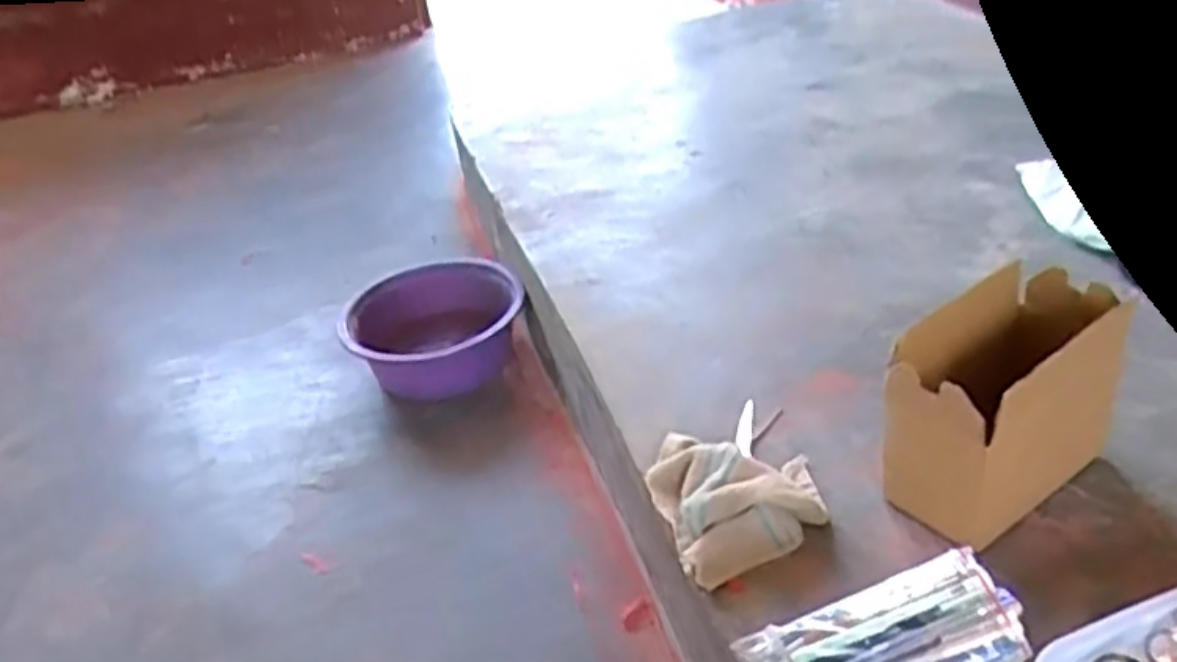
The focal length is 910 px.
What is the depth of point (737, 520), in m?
0.844
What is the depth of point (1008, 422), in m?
0.758
